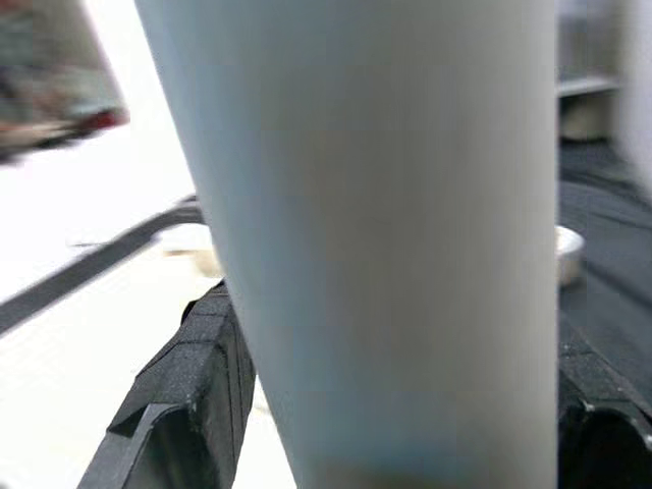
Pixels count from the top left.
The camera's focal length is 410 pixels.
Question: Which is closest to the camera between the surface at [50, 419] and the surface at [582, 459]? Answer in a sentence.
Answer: Of the surface at [50, 419] and the surface at [582, 459], the one in front from the camera's view is the surface at [582, 459].

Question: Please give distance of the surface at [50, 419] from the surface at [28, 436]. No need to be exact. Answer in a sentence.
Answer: In the real scene, the surface at [50, 419] and the surface at [28, 436] are separated by 2 cm, point to point.

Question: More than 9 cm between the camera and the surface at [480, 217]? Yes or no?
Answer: no

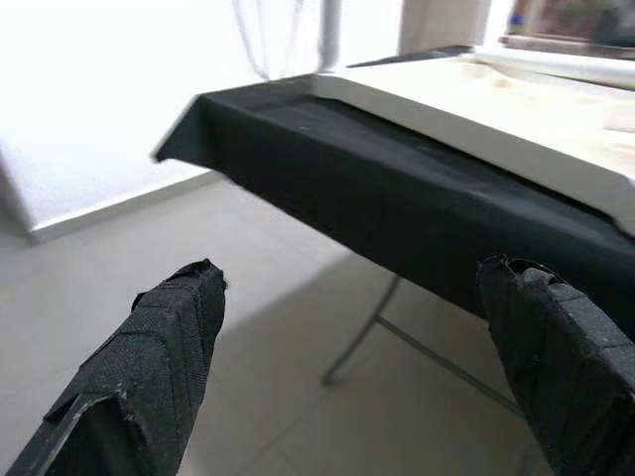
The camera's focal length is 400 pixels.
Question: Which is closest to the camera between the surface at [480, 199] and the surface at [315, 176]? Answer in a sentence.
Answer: Of the surface at [480, 199] and the surface at [315, 176], the one in front from the camera's view is the surface at [480, 199].

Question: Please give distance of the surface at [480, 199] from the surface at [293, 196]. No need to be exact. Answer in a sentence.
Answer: In the real scene, the surface at [480, 199] and the surface at [293, 196] are separated by 20 cm, point to point.

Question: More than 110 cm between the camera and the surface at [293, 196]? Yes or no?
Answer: no

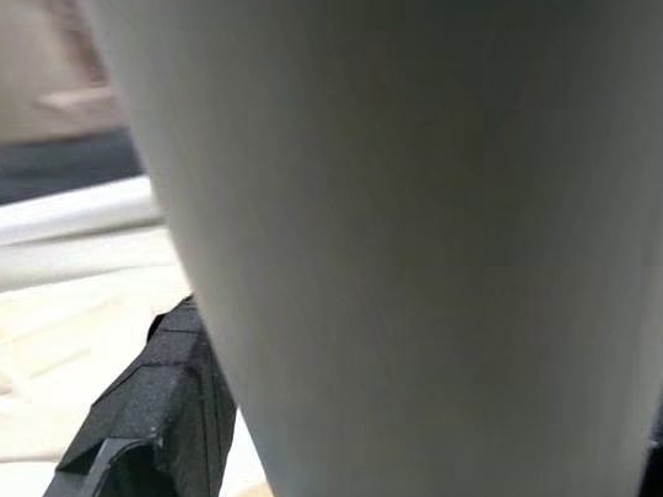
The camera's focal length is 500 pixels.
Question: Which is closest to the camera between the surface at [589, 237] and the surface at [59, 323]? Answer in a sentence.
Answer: Of the surface at [589, 237] and the surface at [59, 323], the one in front from the camera's view is the surface at [589, 237].

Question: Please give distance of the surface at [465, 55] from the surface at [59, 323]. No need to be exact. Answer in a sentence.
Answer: In the real scene, the surface at [465, 55] and the surface at [59, 323] are separated by 30 cm, point to point.

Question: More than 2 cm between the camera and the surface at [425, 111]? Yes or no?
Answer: yes

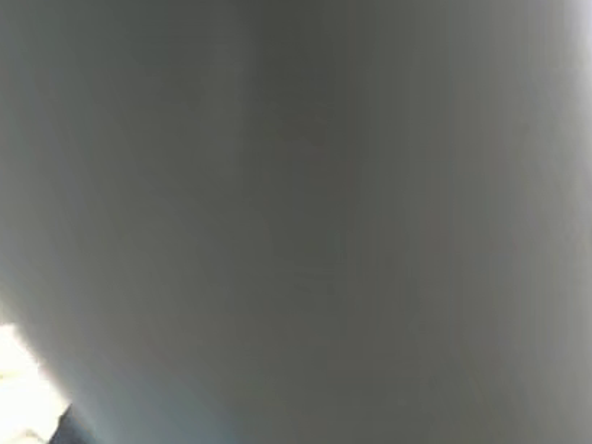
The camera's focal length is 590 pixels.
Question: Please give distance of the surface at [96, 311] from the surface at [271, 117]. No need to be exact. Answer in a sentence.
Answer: In the real scene, the surface at [96, 311] and the surface at [271, 117] are separated by 4 cm, point to point.

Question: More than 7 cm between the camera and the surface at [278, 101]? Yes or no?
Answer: yes

